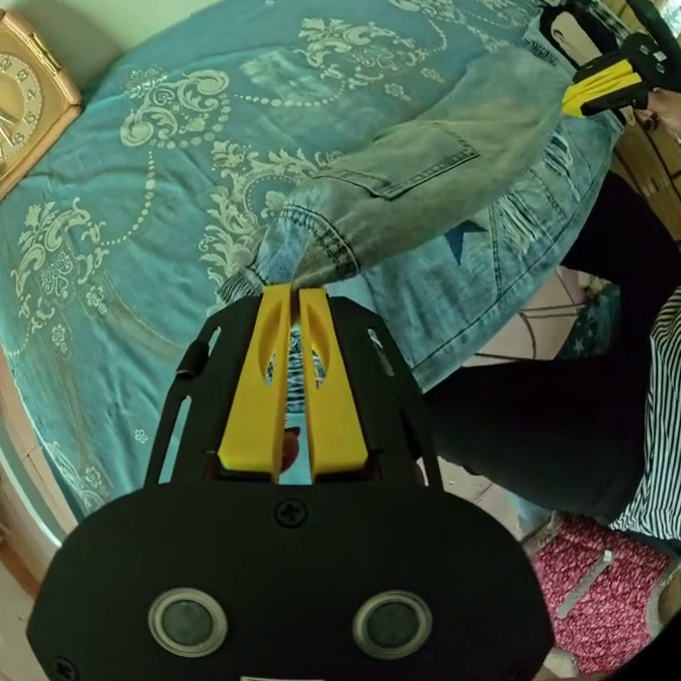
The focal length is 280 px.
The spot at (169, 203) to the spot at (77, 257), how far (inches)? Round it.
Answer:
9
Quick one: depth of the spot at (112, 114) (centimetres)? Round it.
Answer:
35
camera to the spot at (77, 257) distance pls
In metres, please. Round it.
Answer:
0.36
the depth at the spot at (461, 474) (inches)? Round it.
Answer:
46
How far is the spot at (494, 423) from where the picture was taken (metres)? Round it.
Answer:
0.37
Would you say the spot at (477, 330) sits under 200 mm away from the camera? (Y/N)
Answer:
N
